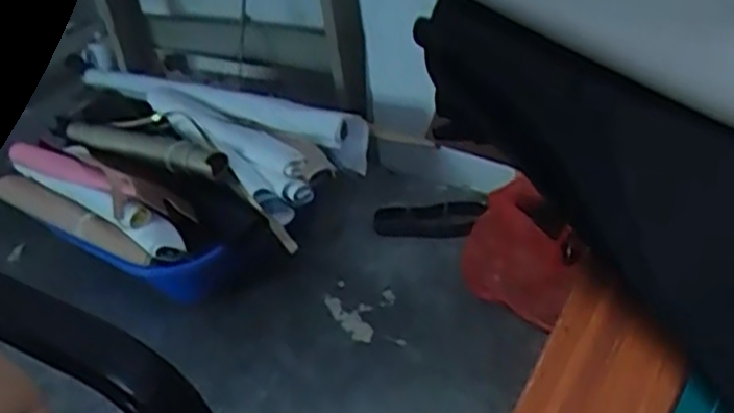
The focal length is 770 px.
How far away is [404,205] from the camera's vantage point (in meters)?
1.652

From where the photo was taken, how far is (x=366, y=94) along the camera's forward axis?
67.27 inches

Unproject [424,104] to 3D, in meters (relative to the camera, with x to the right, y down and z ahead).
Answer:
(0.112, -0.196, 1.492)

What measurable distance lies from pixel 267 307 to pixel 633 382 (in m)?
1.051

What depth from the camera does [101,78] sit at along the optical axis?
1.852 meters

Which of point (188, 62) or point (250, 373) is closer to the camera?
point (250, 373)

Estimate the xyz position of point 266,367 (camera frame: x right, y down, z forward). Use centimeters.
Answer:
(-16.6, 26.5, 127.1)

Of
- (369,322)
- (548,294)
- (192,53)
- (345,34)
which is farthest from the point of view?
(192,53)

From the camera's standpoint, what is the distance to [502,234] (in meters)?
1.396

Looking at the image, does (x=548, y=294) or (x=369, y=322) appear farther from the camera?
(x=369, y=322)

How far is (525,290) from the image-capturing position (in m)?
1.307

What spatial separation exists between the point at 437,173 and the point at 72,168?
74.5 centimetres

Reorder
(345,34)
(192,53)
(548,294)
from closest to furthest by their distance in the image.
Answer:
(548,294) < (345,34) < (192,53)

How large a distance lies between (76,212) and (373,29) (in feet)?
2.269

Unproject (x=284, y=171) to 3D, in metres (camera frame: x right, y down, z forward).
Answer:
(-0.152, -0.064, 1.416)

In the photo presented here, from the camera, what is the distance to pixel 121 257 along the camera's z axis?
134.9 centimetres

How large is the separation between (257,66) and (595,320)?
1.788m

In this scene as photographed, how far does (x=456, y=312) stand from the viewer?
1.388 meters

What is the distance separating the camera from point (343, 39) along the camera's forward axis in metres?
1.759

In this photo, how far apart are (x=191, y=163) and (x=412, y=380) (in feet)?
1.870

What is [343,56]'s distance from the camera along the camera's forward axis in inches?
69.83

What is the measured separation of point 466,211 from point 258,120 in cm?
46.8

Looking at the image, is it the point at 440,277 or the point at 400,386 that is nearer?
the point at 400,386
